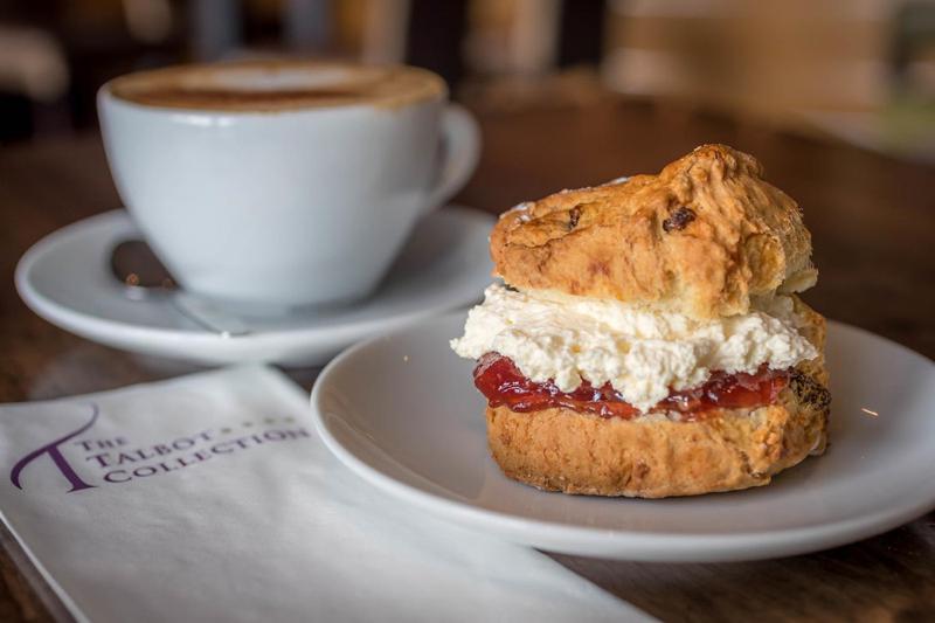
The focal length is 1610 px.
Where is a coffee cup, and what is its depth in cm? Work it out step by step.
Pixel: (284, 172)
Endpoints: (112, 172), (473, 168)
Span in the image = √((473 − 112)² + (172 − 168)²) = 361 px
True span ≈ 11.2 cm
Distance from the camera = focal length × true span / span in the image = 1610 × 11.2 / 361 = 50.0 cm
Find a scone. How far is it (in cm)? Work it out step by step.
Pixel: (651, 334)
Endpoints: (486, 412), (812, 268)
Span in the image = √((812 − 486)² + (412 − 268)²) = 356 px
True span ≈ 8.2 cm
Distance from the camera = focal length × true span / span in the image = 1610 × 8.2 / 356 = 37.1 cm
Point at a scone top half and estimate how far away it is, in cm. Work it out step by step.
Pixel: (664, 239)
Endpoints: (491, 246), (807, 232)
Span in the image = √((807 − 491)² + (246 − 232)²) = 316 px
True span ≈ 7.3 cm
Distance from the camera = focal length × true span / span in the image = 1610 × 7.3 / 316 = 37.2 cm
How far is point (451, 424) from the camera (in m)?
0.40
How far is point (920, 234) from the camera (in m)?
0.60
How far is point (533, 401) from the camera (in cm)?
37.6
